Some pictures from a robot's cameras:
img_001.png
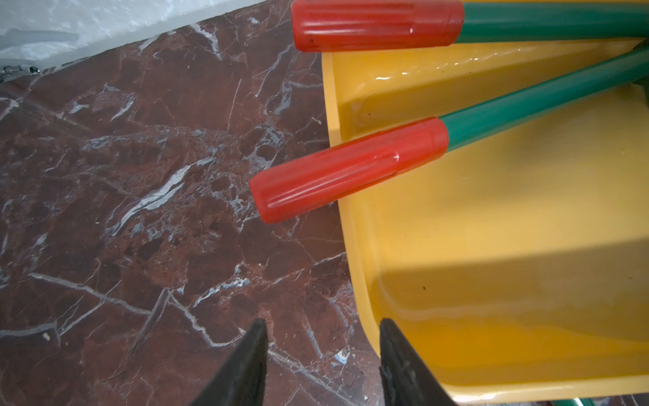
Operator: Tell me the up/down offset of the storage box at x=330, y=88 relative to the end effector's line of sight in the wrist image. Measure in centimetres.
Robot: Around 8.2 centimetres up, I think.
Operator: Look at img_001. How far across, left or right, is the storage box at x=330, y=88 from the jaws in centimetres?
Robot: 0.5 centimetres right or so.
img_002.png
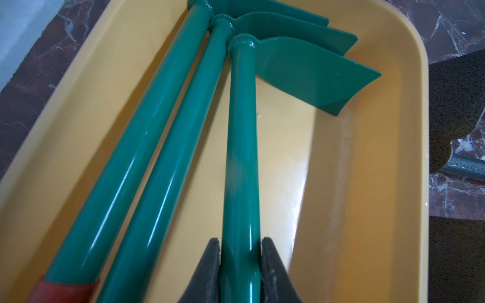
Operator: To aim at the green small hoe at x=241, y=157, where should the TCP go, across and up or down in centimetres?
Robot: You'd go 0.0 centimetres right and 3.6 centimetres up.
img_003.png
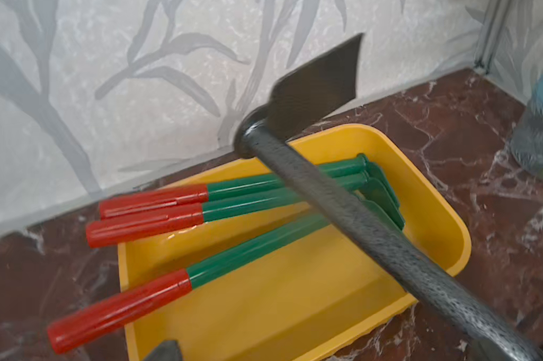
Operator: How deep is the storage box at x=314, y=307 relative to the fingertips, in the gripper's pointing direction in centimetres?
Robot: Roughly 22.7 centimetres.
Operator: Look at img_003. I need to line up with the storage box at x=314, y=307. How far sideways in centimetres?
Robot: 1.2 centimetres left, approximately.
